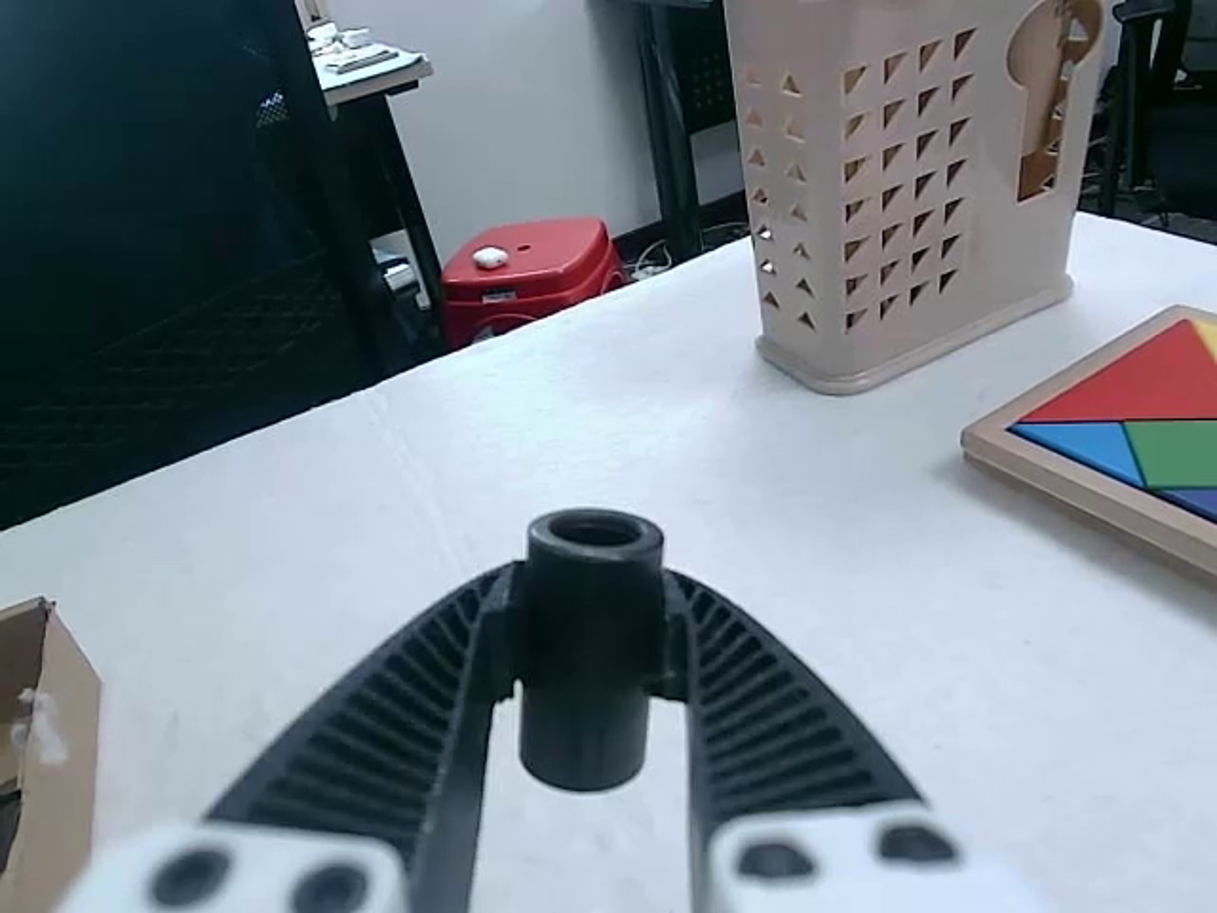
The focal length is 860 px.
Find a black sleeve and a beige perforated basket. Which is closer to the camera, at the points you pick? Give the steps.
Black sleeve: pixel (592, 573), depth ≈ 12.1 cm
Beige perforated basket: pixel (913, 172), depth ≈ 29.3 cm
Compare the depths: 12.1 < 29.3
Closer: black sleeve
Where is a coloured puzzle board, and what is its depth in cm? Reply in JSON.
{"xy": [1141, 407], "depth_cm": 27.1}
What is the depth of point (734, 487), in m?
0.307
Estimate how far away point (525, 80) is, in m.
1.526
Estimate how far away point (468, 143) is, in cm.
151.1
